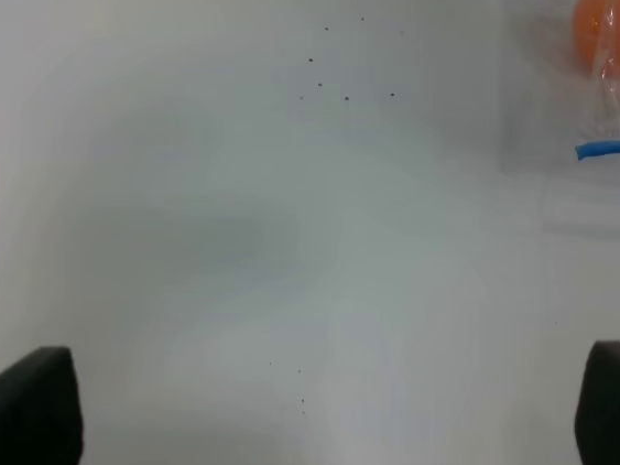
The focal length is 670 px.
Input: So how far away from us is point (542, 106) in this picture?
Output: 48.7 centimetres
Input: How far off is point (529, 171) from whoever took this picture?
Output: 46.0 centimetres
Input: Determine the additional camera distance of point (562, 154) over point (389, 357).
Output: 7.2 centimetres
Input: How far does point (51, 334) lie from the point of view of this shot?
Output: 40.2 centimetres
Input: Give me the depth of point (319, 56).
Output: 50.3 centimetres
